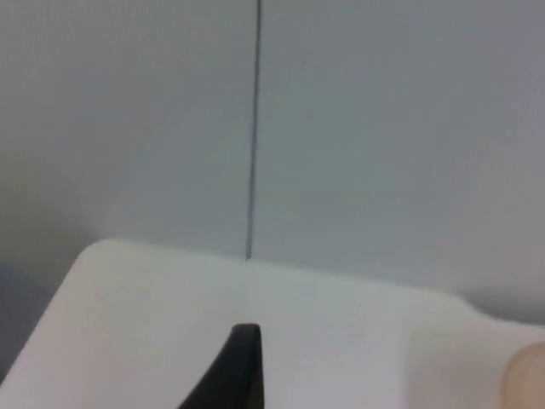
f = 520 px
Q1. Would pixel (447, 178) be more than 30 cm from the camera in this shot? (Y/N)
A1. Y

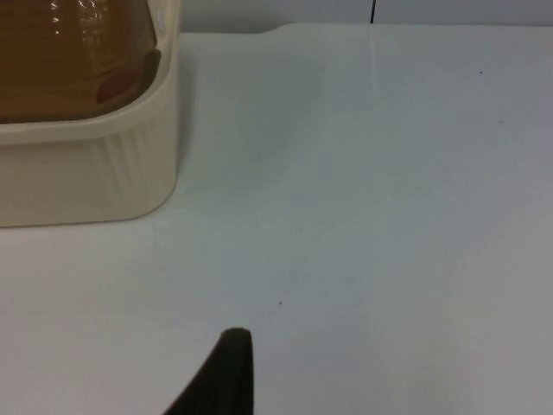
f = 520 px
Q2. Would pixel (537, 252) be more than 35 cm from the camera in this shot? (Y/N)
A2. Y

